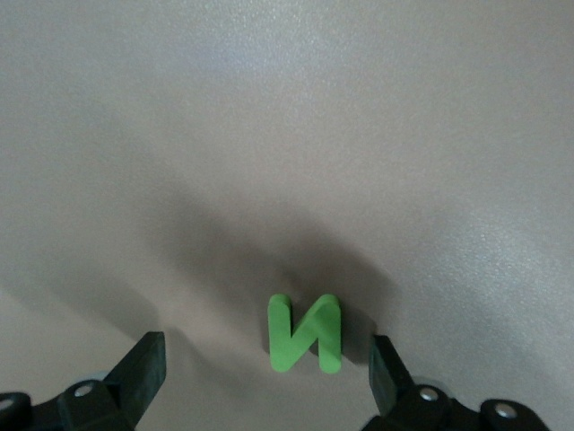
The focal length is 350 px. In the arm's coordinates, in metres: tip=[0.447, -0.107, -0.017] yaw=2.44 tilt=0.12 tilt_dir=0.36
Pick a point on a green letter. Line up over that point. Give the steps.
Green letter: at (290, 343)
Spot straight below the gripper: (268, 350)
Error right in the picture: about 0.012 m
Error up in the picture: about 0.013 m
Picture right, in the arm's axes = (cos(yaw), sin(yaw)) = (cos(2.44), sin(2.44)) = (-0.764, 0.645)
Picture up, in the arm's axes = (-sin(yaw), cos(yaw)) = (-0.645, -0.764)
Move = error right * picture right + error up * picture up = 0.012 * (-0.764, 0.645) + 0.013 * (-0.645, -0.764) = (-0.018, -0.002) m
Goal = tip + move = (0.447, -0.107) + (-0.018, -0.002) = (0.429, -0.109) m
Distance to move = sqrt((-0.018)^2 + (-0.002)^2) = 0.018 m
Lined up already (within 0.02 m)? 0.018 < 0.02, so yes
